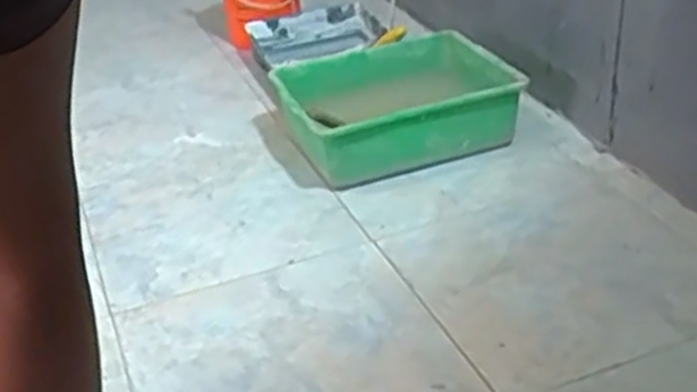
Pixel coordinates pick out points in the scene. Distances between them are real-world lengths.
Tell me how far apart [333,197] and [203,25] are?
2.953ft

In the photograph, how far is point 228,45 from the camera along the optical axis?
6.878 ft

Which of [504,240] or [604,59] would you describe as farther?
[604,59]

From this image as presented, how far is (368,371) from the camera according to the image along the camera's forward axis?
1.078 m

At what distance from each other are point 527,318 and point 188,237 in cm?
55.4

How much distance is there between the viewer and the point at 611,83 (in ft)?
4.833

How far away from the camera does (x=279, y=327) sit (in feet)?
3.856

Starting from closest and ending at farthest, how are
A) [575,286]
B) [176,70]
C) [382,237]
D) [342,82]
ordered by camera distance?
[575,286] → [382,237] → [342,82] → [176,70]

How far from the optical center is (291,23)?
2.044 m

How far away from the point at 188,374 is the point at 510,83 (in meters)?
0.725

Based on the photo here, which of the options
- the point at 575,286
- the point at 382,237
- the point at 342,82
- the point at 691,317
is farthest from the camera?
the point at 342,82

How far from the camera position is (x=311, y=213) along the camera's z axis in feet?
4.620

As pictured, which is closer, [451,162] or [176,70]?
[451,162]

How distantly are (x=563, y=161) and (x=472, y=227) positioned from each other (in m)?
0.262

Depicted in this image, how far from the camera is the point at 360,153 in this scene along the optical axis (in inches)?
60.57

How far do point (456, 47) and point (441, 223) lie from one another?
46.3cm

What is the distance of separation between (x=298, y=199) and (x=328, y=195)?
0.160 ft

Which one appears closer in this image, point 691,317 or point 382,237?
point 691,317

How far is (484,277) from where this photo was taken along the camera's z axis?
48.08 inches

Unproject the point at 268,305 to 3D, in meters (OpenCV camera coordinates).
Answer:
(-0.111, 0.151, 1.223)

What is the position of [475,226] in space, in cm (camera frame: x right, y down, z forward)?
(18.8, 4.5, 131.7)

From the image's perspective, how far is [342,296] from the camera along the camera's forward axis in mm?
1226

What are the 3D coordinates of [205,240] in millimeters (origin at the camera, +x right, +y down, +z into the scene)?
(-220, 69, 1364)
